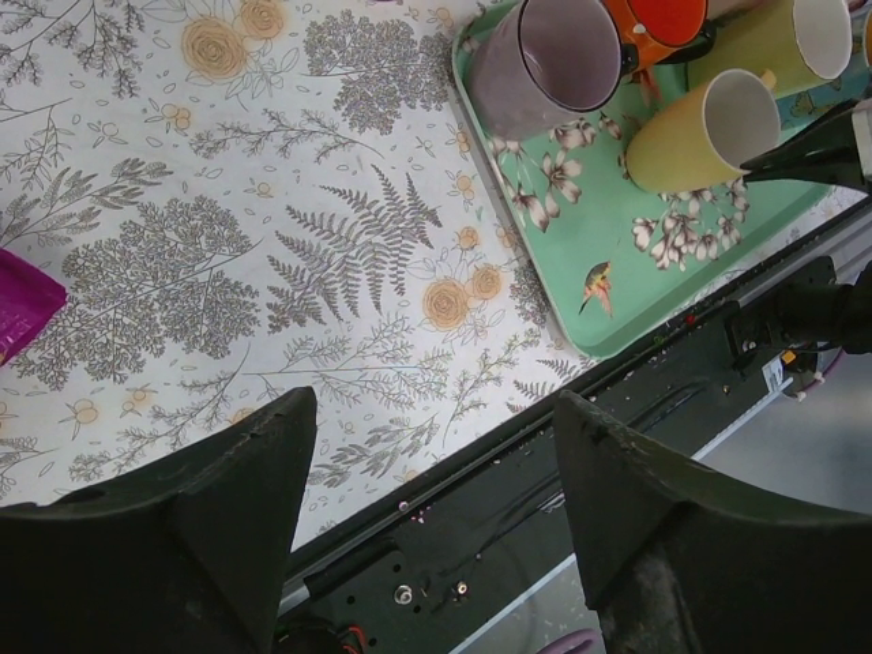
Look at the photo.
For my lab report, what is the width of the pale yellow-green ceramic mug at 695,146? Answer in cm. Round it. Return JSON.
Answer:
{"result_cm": 8}
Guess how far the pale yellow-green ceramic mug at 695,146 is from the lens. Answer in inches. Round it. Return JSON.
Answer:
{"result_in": 16}
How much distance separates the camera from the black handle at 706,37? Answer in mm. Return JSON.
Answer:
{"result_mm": 432}
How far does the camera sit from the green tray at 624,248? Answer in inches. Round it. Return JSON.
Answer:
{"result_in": 20}
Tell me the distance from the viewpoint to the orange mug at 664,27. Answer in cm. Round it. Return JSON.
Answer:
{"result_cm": 39}
